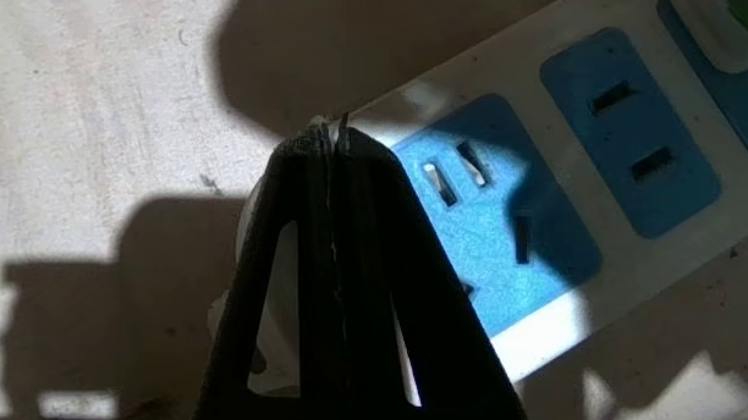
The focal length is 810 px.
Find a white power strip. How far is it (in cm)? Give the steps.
Pixel: (496, 67)
Opposite edges: (528, 18), (687, 273)
Size in pixels = sqrt((687 - 528)^2 + (273 - 18)^2) = 301 px
True size ≈ 5.3 cm
Distance = focal length * true size / size in pixels = 810 * 5.3 / 301 = 14.3 cm
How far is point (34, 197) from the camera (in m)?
0.16
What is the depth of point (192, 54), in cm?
16.5
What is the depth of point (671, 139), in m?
0.14
